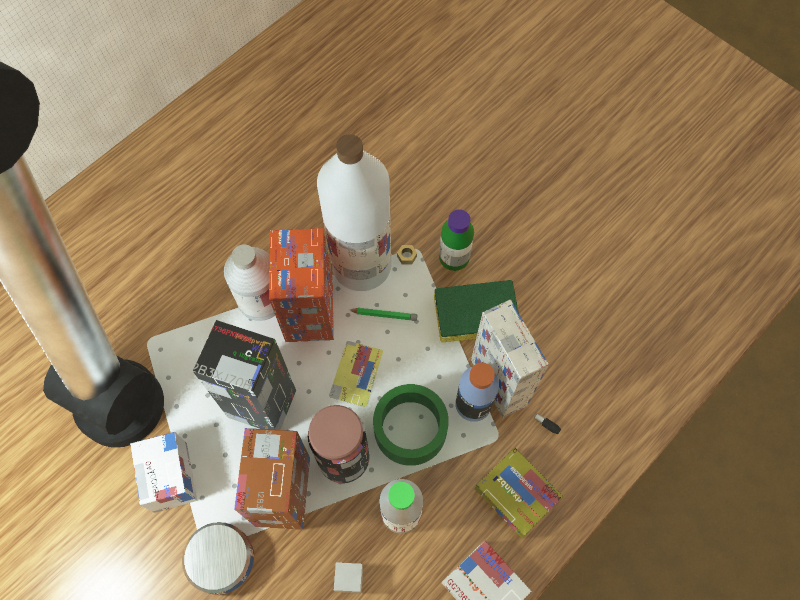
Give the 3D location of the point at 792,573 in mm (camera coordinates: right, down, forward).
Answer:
(805, 561, 1690)

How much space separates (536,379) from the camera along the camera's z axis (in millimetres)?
1004

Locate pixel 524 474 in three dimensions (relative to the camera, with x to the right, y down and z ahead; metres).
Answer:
(0.161, 0.226, 1.066)

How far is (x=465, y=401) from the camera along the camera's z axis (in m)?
1.053

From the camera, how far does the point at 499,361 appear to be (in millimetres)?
1012

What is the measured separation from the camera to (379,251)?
43.33 inches

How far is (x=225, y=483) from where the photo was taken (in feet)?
3.572

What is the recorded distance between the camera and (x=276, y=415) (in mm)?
1068

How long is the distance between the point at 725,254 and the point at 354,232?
57.2 cm

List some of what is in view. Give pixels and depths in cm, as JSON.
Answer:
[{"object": "nut", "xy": [409, 259], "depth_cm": 120.1}, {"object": "box", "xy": [301, 284], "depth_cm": 102.8}]

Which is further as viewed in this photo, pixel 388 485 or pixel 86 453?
pixel 86 453

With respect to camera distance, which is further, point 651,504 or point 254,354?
point 651,504

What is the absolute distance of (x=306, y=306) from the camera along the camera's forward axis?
3.437ft

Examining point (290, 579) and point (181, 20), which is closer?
point (290, 579)

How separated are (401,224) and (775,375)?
42.56 inches

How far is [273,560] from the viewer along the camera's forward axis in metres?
1.052

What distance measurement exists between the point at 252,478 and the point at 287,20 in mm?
811

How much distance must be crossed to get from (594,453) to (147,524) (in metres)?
0.596
